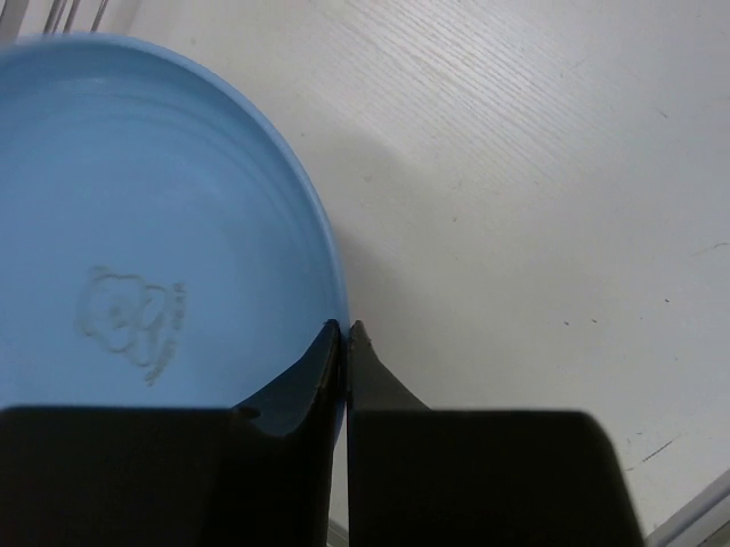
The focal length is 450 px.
Check whether the distance from the camera to pixel (684, 179) exceeds 220mm. Reply YES or NO. Answer: YES
How much farther than pixel (454, 60) is pixel (386, 300) from the camera (millimeters)? Leave out the unit. Answer: 55
Tell me how far into the scene pixel (429, 389) sits, measured from the camera. (Unit: millimeters) Leave out the unit. Answer: 405
From the camera's point of view, is pixel (668, 70) or pixel (110, 72) farther away? Answer: pixel (668, 70)
Where along the depth axis is pixel (472, 392), counting from the camera (millimeters)? Leave out the unit. Answer: 400
